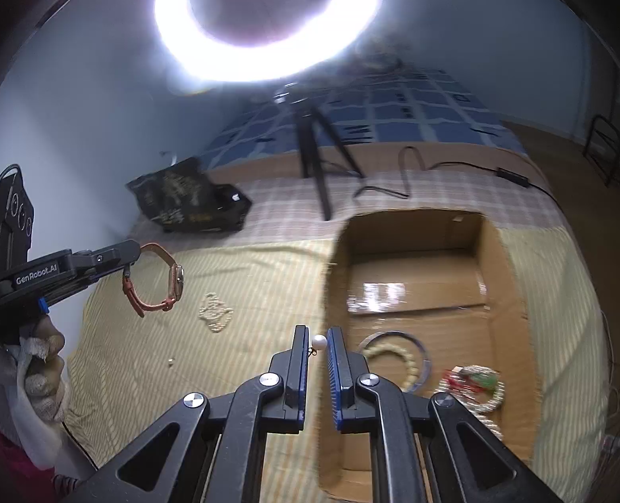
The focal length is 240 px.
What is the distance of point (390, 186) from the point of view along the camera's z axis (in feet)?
1.210

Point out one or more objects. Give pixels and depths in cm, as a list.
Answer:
- cardboard box (491, 263): 20.4 cm
- pearl earring (320, 341): 11.9 cm

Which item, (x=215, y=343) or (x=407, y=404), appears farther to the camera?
(x=215, y=343)

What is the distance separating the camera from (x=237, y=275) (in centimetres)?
33.3

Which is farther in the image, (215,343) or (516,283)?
(215,343)

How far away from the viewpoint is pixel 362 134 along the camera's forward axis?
53.3cm

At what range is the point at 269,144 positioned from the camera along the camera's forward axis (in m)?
0.609

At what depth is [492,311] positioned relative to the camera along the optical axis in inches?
7.67

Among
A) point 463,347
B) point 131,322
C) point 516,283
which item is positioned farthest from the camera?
point 131,322

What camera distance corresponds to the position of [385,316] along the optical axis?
0.778ft

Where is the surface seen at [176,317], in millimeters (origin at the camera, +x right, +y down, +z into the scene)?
(-202, 96, 318)

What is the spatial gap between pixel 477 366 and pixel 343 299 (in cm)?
15.4

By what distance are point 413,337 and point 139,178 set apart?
48.7 centimetres

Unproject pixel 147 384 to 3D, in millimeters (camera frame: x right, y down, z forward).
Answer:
(-238, 188, 257)

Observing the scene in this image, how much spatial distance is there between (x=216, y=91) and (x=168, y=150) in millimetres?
389

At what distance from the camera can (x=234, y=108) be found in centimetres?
94.8

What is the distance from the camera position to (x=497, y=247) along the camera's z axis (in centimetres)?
19.3

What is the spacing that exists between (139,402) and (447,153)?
678 mm
